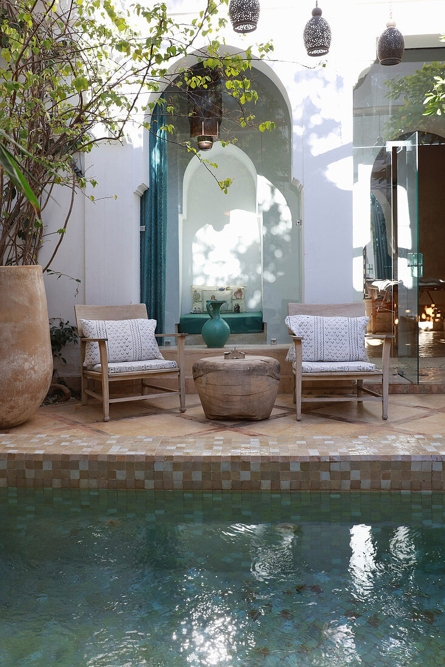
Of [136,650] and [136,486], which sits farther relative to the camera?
[136,486]

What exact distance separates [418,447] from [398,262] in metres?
3.01

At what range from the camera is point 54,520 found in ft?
9.27

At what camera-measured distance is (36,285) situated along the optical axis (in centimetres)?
420

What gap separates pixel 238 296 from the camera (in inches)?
330

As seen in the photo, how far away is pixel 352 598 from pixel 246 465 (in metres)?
1.13

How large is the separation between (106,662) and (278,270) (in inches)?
226

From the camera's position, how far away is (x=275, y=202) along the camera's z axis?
7.13 metres

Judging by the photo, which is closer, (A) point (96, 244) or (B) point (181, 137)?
(A) point (96, 244)

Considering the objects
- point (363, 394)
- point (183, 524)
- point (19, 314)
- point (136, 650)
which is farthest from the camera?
point (363, 394)

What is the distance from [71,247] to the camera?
569cm

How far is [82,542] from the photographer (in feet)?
8.48

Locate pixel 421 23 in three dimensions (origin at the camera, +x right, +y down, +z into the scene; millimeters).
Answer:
(1913, -2986, 5570)

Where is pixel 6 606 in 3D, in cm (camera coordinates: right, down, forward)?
(-76, 97, 204)

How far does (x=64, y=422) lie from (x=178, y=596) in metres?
2.48

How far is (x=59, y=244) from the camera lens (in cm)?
524

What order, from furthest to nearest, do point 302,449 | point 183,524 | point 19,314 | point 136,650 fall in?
point 19,314 → point 302,449 → point 183,524 → point 136,650

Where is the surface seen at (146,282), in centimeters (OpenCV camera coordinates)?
(-80, -53, 602)

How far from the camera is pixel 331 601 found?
206 cm

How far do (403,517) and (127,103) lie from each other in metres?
3.67

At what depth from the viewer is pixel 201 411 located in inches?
188

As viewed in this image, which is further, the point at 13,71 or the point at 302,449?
the point at 13,71

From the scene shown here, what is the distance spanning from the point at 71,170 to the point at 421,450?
4.03 metres
